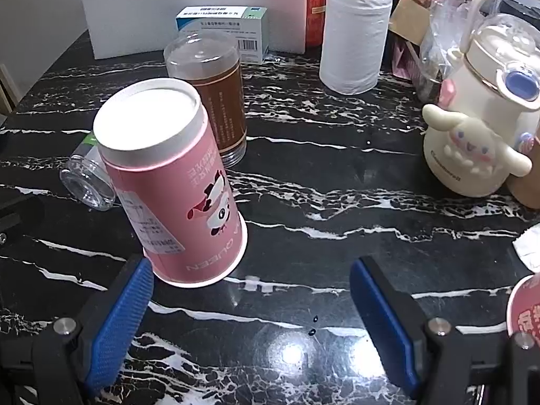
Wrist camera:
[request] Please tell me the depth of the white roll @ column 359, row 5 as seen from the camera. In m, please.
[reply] Looking through the camera, the white roll @ column 359, row 5 is about 0.292 meters away.
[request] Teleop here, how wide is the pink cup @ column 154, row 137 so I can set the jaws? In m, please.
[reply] To fit around the pink cup @ column 154, row 137, the fingers should spread 0.062 meters.
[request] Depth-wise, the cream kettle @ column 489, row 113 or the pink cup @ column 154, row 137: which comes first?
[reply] Comparing the cream kettle @ column 489, row 113 with the pink cup @ column 154, row 137, the nearer to the camera is the pink cup.
